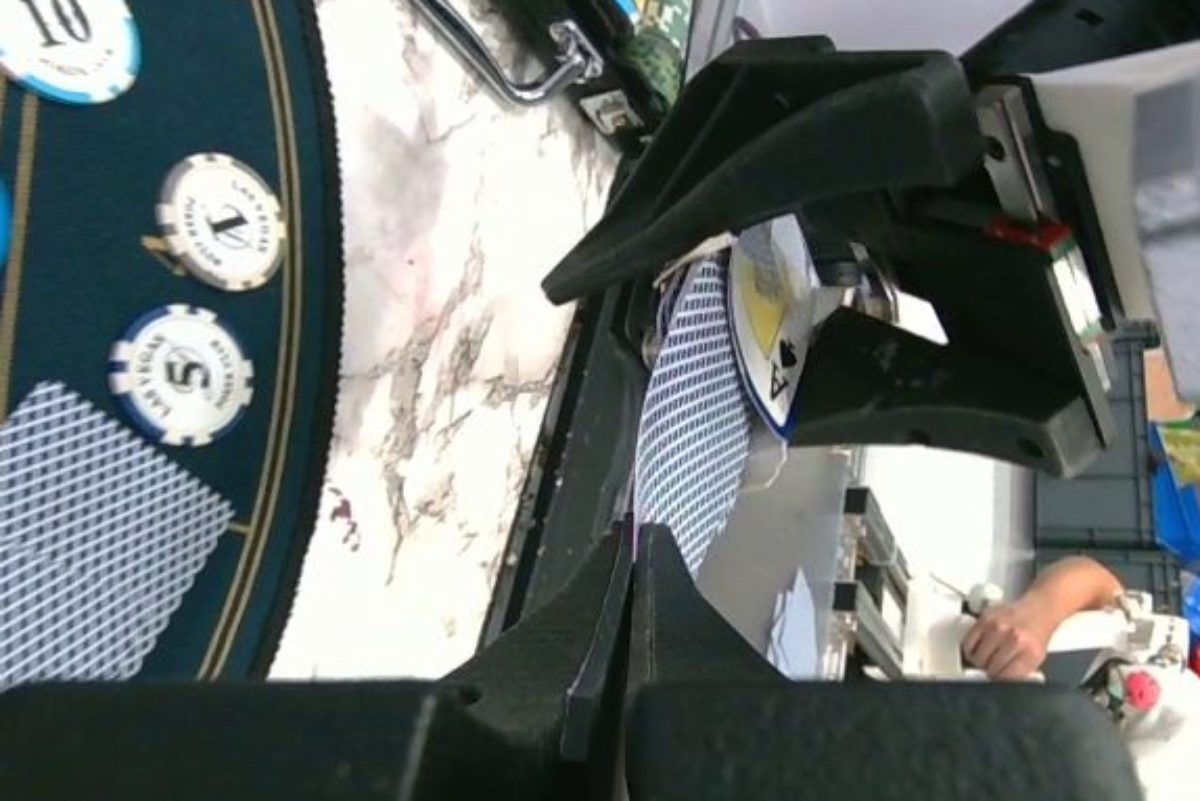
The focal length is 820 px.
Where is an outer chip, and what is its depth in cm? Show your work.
Position in the image: (178, 369)
Edges: (137, 320), (226, 431)
Size in the image = √((226 - 137)² + (431 - 320)²) = 142 px
Physical size ≈ 3.9 cm
Depth = focal length × physical size / size in the image = 820 × 3.9 / 142 = 22.5 cm
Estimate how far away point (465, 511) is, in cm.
35.1
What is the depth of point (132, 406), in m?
0.219
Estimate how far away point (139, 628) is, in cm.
22.0
